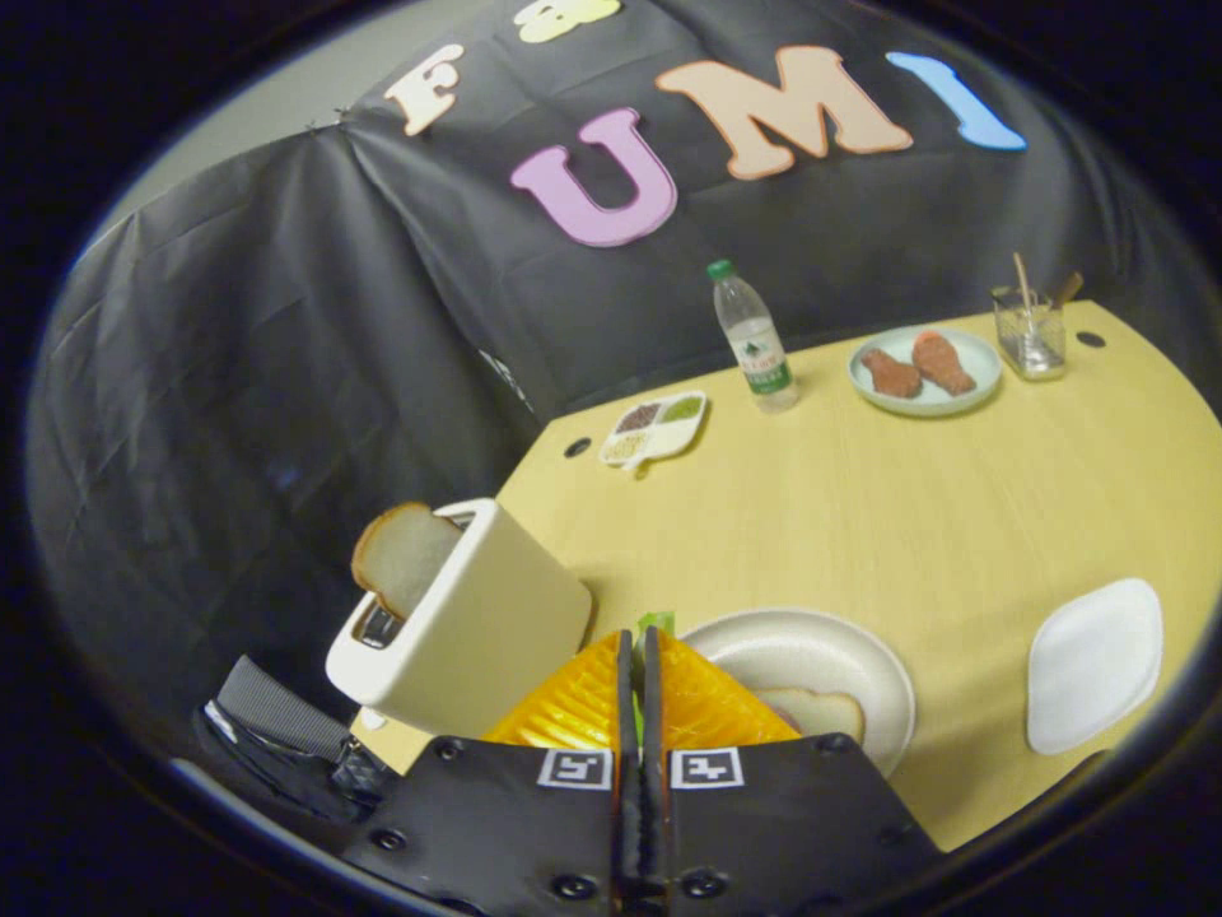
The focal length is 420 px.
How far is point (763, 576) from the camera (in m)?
0.35
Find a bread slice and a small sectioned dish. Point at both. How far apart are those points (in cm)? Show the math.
Bread slice: pixel (401, 555), depth ≈ 27.6 cm
Small sectioned dish: pixel (657, 427), depth ≈ 64.1 cm
Offset across the image ≈ 25.7 cm
Depth offset = 64.1 − 27.6 = 36.5 cm
Straight-line distance = √(offset across the image² + depth offset²) = √(25.7² + 36.5²) = 44.6 cm
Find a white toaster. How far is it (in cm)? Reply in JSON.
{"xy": [471, 632], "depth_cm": 25.3}
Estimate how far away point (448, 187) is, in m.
0.67
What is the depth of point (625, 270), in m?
0.76
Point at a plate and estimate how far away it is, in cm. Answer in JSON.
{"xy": [828, 648], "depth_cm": 25.5}
